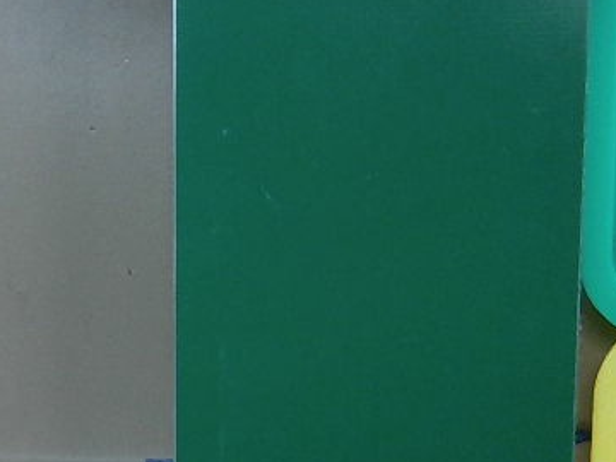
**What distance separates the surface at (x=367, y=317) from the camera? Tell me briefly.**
The range from the camera to the surface at (x=367, y=317) is 292 mm.

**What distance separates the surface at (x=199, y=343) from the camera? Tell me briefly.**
The range from the camera to the surface at (x=199, y=343) is 288 mm.

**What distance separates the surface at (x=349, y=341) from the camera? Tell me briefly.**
The range from the camera to the surface at (x=349, y=341) is 292 mm.

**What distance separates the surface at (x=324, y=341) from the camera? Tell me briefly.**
The range from the camera to the surface at (x=324, y=341) is 292 mm.

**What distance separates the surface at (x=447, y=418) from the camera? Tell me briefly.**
The range from the camera to the surface at (x=447, y=418) is 297 mm.

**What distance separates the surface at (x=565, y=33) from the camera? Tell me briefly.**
The range from the camera to the surface at (x=565, y=33) is 288 mm.

